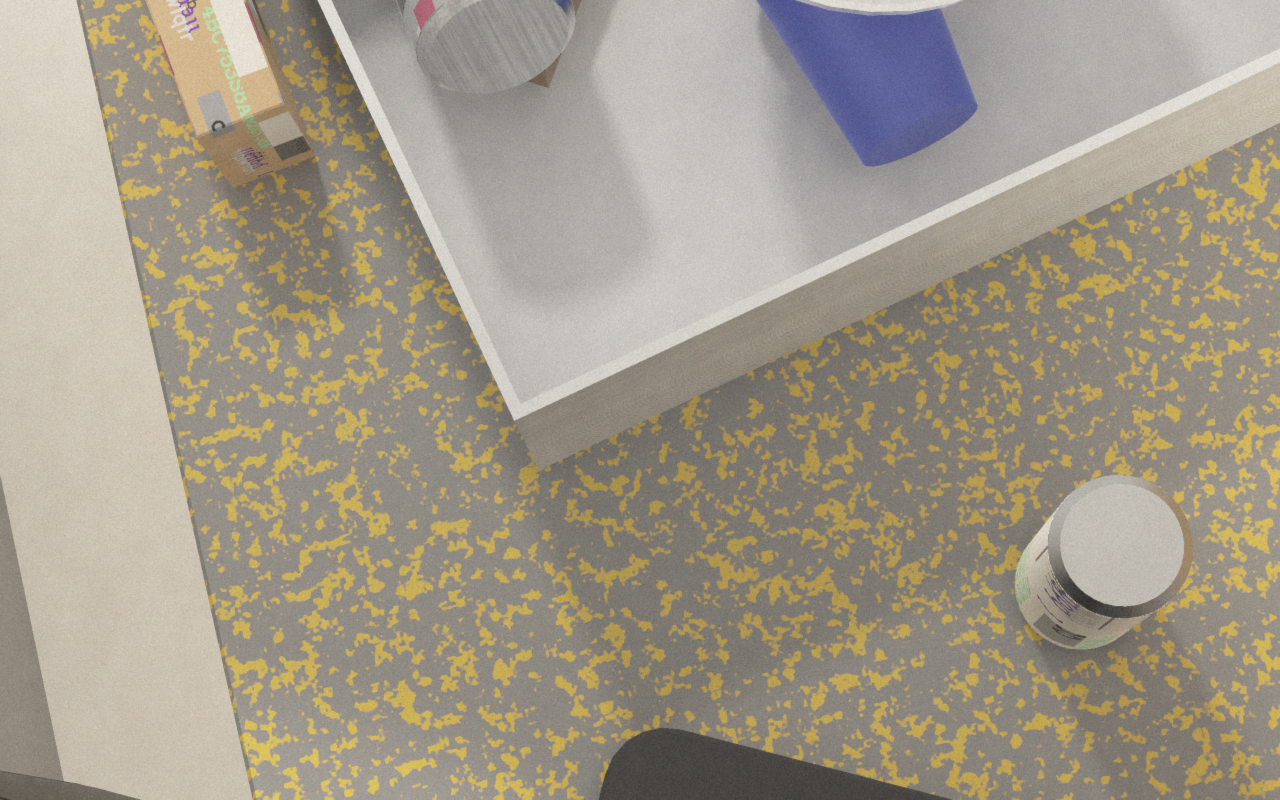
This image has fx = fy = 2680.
> From the camera's point of view, is the can seen at (x=1104, y=562) more than 0.4 m away? True or false?
true
> Give me the direct distance from point (x=682, y=244) to the can seen at (x=1104, y=562). I need it in metres. Tell me briefly.
About 0.255 m apart.
> Find out if point (x=682, y=244) is farther than 0.8 m from the camera
True or false?
true
